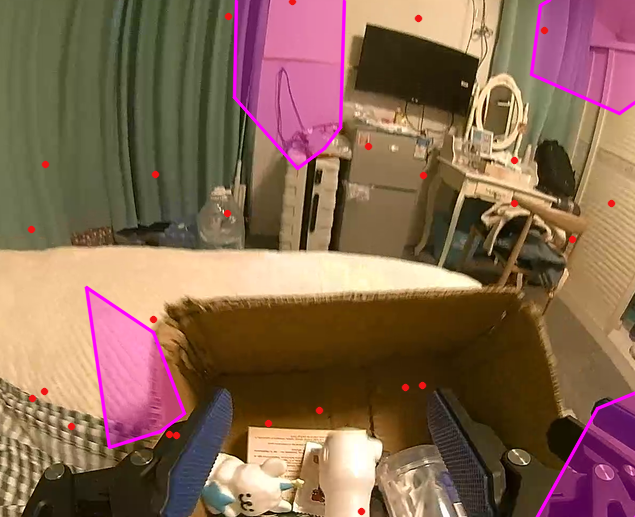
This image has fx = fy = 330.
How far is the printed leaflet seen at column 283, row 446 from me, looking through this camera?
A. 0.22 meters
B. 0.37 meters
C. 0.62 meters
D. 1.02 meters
A
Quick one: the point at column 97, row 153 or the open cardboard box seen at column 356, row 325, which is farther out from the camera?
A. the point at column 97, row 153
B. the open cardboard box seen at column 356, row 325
A
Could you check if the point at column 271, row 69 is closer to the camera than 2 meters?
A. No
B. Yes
B
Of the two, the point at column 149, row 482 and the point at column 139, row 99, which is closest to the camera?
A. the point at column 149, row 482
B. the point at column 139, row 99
A
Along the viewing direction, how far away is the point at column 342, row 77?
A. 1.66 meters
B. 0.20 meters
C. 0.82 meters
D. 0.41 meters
A
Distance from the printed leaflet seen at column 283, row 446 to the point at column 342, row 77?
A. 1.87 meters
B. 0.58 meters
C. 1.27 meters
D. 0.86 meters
A
